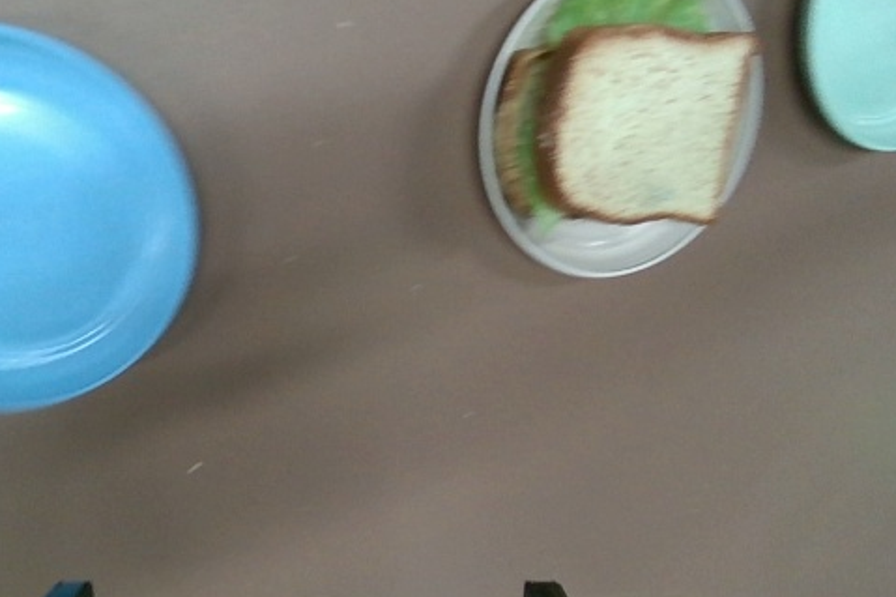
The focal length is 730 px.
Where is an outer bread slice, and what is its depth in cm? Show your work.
Location: (520, 100)
Edge pixels: (509, 207), (525, 49)
Size in pixels = sqrt((525 - 509)^2 + (207 - 49)^2) = 159 px
Actual size ≈ 9.5 cm
Distance = focal length * actual size / size in pixels = 730 * 9.5 / 159 = 43.6 cm
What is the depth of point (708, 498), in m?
0.630
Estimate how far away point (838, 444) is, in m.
0.658
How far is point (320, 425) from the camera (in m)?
0.492
